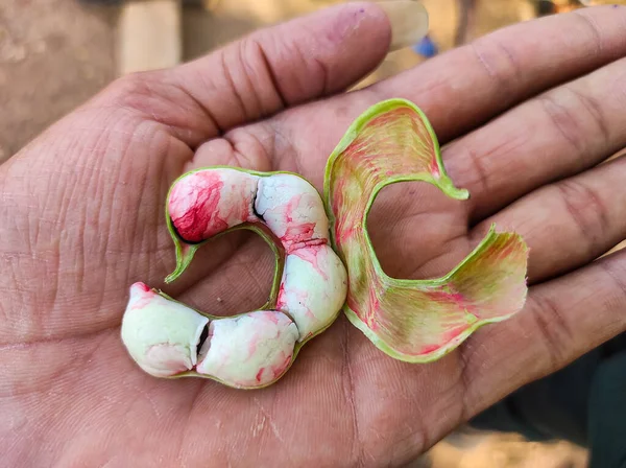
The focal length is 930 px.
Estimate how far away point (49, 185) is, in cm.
23.6
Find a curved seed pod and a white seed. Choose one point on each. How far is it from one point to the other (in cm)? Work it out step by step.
Curved seed pod: pixel (400, 300), depth ≈ 22.5 cm
White seed: pixel (248, 348), depth ≈ 21.8 cm
Offset across the image ≈ 3.8 cm
Depth offset = 22.5 − 21.8 = 0.7 cm
Total distance = √(offset across the image² + depth offset²) = √(3.8² + 0.7²) = 3.9 cm
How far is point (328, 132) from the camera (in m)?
0.260
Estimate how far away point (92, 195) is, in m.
0.236
